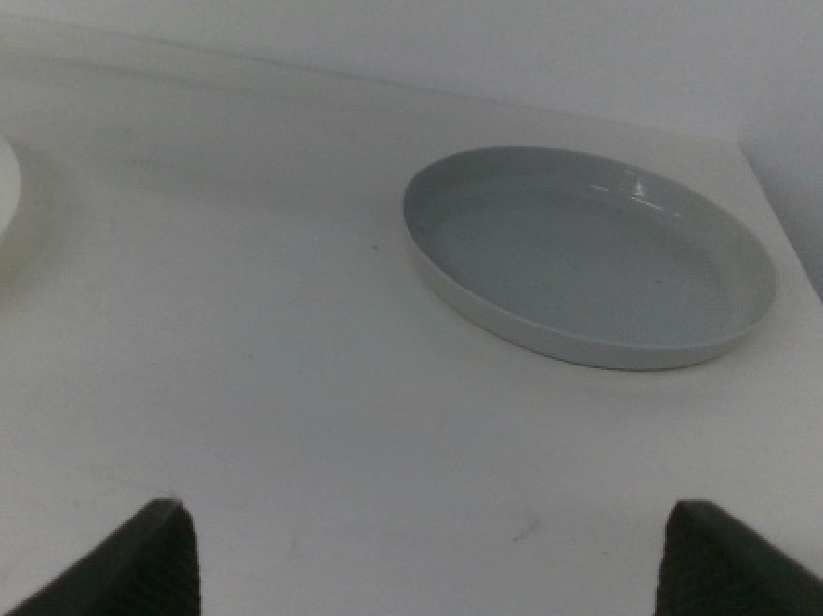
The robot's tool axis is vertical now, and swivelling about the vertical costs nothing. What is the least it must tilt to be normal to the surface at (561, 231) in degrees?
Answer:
0 degrees
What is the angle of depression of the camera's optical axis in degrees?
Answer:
34 degrees
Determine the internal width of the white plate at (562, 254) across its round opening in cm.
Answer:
18 cm
